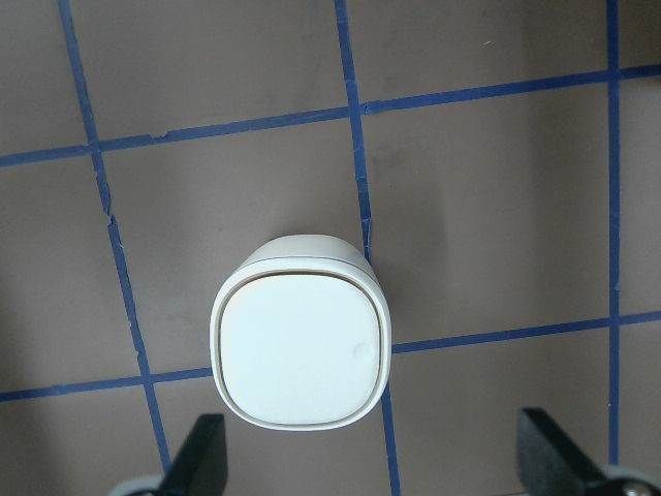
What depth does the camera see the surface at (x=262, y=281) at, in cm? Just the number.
32.9
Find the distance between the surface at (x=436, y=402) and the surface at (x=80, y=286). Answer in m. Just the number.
0.381
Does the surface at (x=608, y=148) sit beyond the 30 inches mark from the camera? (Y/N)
N.
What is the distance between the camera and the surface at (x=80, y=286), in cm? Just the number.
47.2
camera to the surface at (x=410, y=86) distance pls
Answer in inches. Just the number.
17.0
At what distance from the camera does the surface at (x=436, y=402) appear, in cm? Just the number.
50.1
